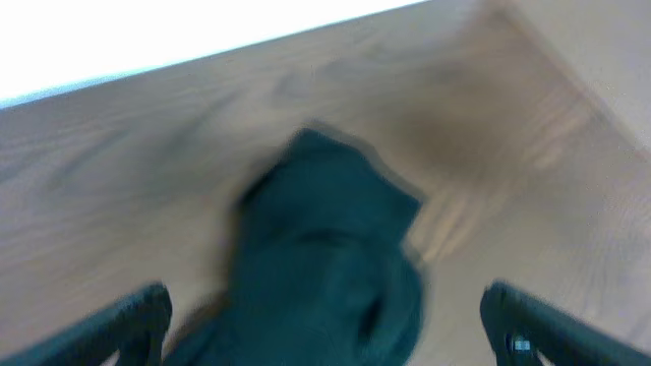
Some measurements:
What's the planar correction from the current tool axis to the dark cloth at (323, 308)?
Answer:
0.003 m left; 0.135 m down
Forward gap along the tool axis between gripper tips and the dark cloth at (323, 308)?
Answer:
~0.124 m
